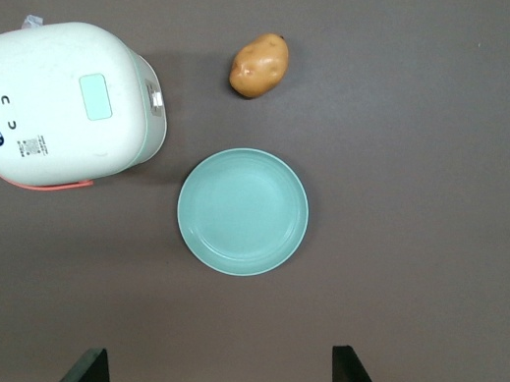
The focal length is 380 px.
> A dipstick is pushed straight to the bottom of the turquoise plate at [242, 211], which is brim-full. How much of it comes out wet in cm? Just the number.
1.3
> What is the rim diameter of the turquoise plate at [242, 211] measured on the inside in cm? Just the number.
18.4
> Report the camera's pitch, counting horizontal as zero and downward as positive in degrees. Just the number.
82
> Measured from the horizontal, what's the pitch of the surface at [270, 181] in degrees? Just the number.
9
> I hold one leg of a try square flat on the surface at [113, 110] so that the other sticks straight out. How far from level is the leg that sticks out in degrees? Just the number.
72
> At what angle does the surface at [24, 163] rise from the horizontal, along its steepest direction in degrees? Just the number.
19
